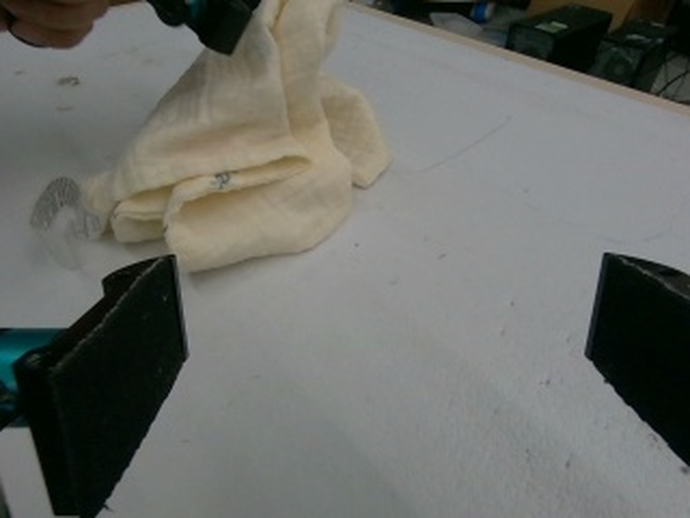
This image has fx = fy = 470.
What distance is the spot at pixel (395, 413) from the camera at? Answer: 17.7 cm
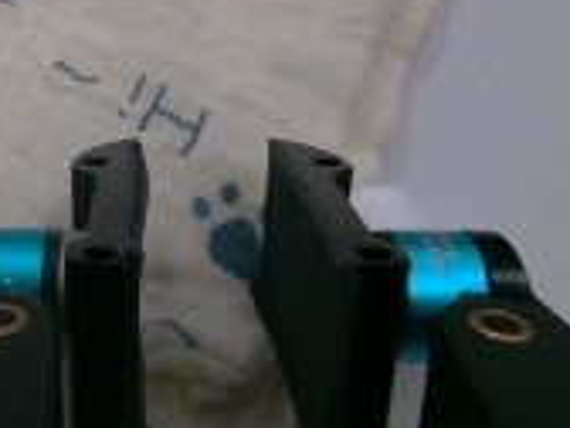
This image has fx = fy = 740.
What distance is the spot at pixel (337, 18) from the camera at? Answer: 14.5 cm
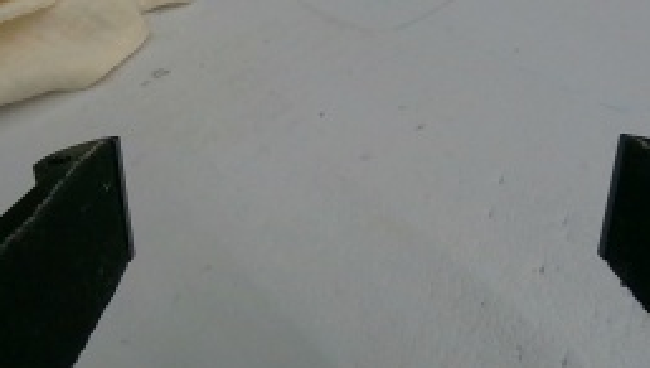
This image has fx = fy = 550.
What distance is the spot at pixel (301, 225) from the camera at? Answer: 20.4 cm
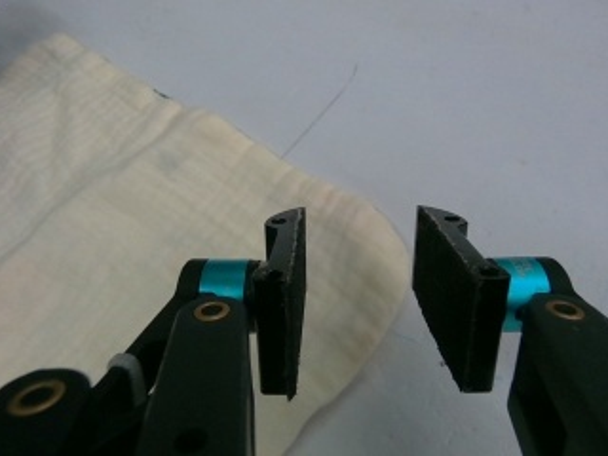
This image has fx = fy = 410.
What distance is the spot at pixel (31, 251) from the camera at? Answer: 18.6 cm
